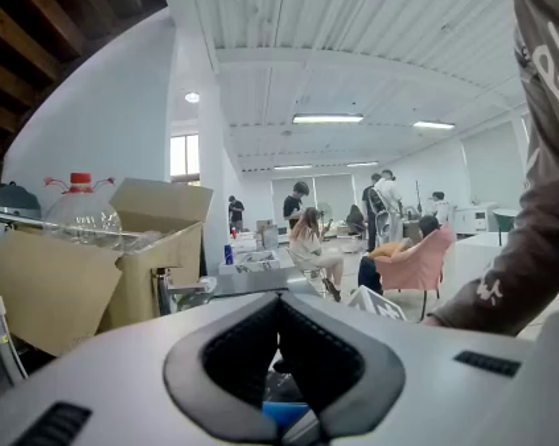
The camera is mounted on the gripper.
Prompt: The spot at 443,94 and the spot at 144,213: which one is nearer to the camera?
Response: The nearer one is the spot at 144,213.

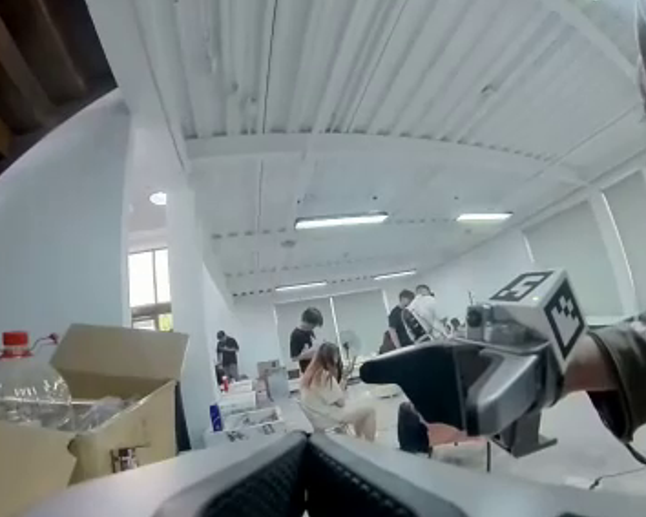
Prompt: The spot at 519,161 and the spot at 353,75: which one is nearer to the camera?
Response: The nearer one is the spot at 353,75.

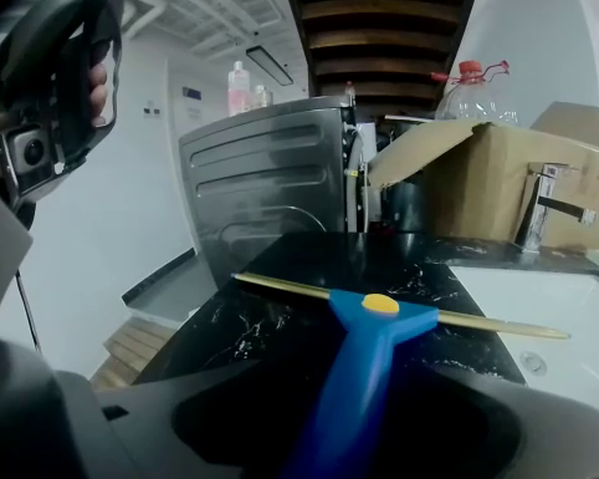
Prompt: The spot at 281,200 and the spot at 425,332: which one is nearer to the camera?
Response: The nearer one is the spot at 425,332.

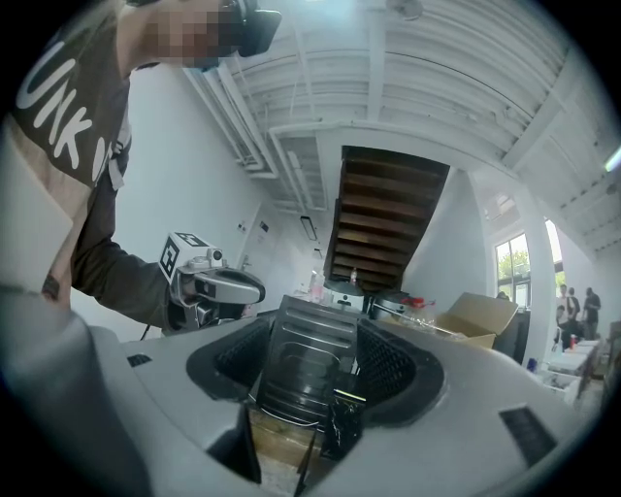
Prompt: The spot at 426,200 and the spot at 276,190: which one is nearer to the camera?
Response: The nearer one is the spot at 426,200.

